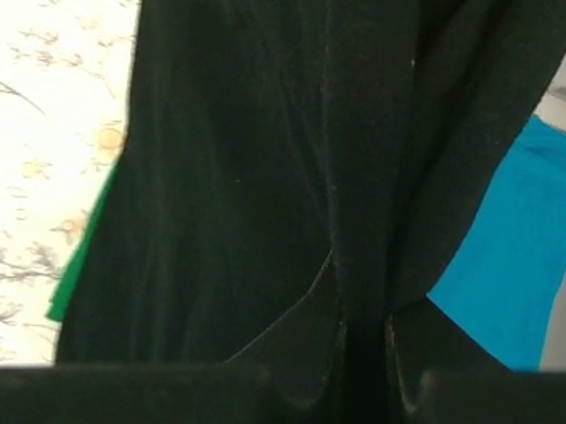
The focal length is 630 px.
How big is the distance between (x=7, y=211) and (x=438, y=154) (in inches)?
11.14

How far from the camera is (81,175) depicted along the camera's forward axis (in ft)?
1.13

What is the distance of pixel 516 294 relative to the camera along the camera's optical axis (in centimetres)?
34.1

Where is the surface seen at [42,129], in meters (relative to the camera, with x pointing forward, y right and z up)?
(0.343, -0.122, 0.043)

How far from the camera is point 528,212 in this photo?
341 millimetres

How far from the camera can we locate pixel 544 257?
34.4cm

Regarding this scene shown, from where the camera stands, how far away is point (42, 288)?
13.31 inches

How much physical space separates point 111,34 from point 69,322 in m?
0.15

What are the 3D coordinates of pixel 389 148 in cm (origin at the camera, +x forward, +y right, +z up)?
(10.1, 1.7, 1.0)

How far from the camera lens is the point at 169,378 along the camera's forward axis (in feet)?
0.12

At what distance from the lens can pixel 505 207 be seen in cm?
33.9

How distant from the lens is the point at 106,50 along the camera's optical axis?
352mm

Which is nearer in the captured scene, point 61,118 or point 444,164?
point 444,164

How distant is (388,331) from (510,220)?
0.27 metres

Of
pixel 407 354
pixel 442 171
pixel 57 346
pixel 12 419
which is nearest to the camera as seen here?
pixel 12 419

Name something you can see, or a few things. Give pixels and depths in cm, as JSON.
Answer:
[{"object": "teal-blue t-shirt", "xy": [520, 248], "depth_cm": 34.1}, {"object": "green t-shirt", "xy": [73, 272], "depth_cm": 33.8}]

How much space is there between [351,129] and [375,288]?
26 mm

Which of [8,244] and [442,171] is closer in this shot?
[442,171]
